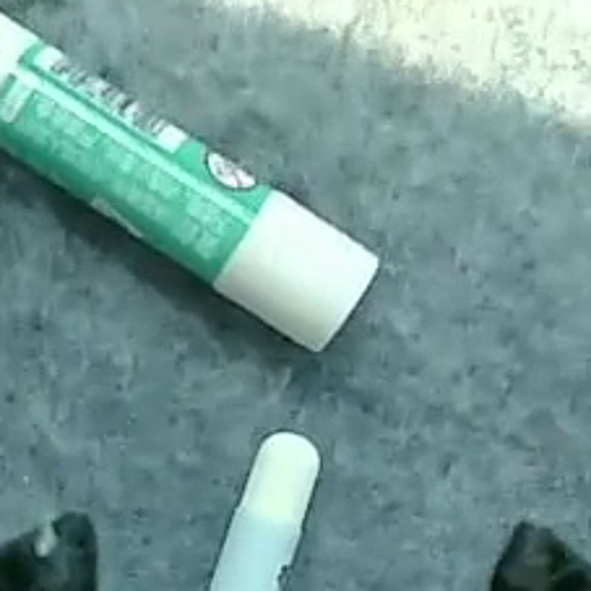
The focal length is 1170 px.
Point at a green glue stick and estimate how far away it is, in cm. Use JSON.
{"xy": [238, 233], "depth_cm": 19.1}
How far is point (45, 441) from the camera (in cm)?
20.7
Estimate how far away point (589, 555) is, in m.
0.208
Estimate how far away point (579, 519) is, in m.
0.208
